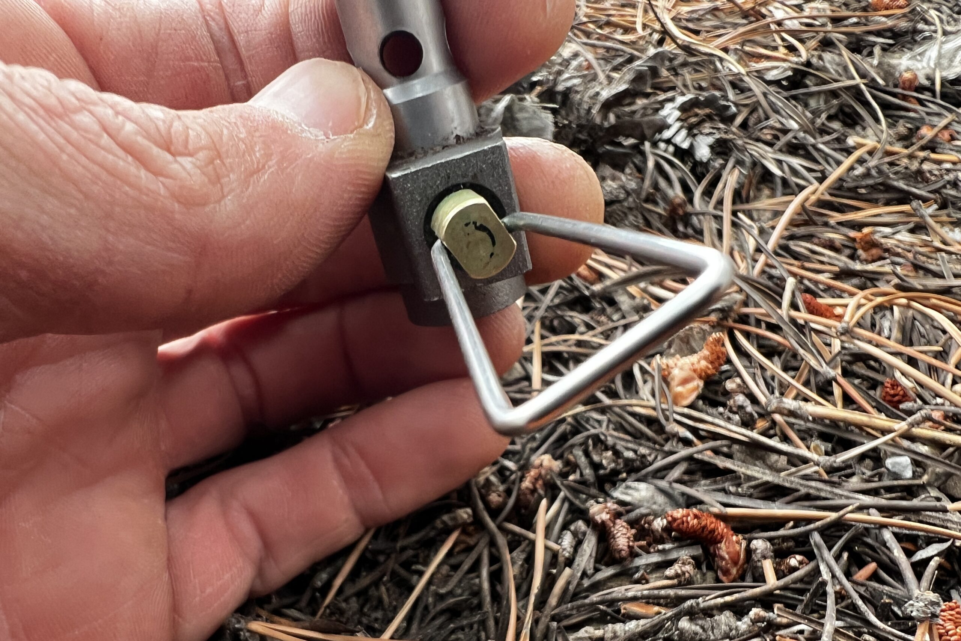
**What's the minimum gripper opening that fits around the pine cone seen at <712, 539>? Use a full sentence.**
Width-wise, the pine cone seen at <712, 539> comes in at 0.8 cm.

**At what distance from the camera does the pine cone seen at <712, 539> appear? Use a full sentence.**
The distance from the camera to the pine cone seen at <712, 539> is 27.5 cm.

